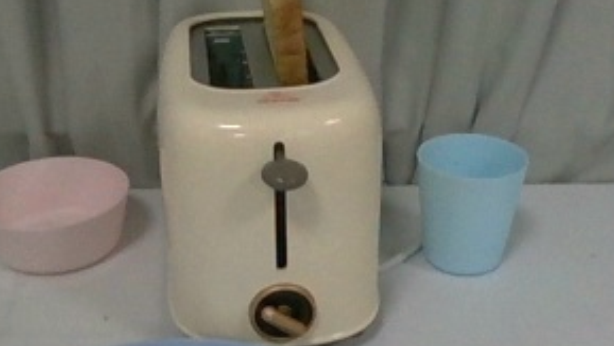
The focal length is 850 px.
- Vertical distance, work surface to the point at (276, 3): 20.4 cm
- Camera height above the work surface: 33.8 cm
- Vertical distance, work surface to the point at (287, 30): 18.8 cm
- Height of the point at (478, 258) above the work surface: 1.6 cm
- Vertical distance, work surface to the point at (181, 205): 10.9 cm
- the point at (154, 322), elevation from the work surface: 0.0 cm
